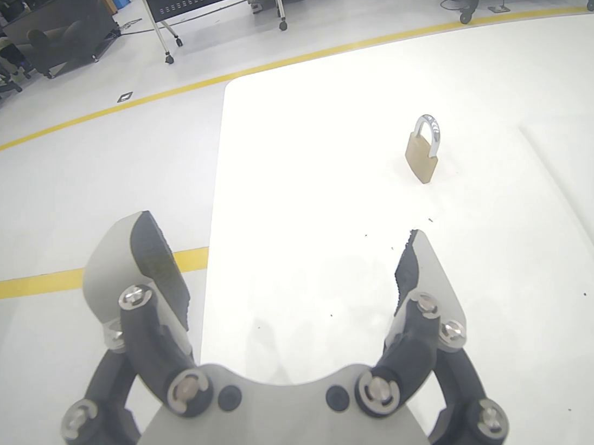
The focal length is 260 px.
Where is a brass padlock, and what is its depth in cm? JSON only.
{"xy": [420, 155], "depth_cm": 25.9}
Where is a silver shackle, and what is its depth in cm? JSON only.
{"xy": [425, 118], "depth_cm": 23.6}
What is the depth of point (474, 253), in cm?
22.3
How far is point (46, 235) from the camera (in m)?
1.42
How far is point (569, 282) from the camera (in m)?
0.19
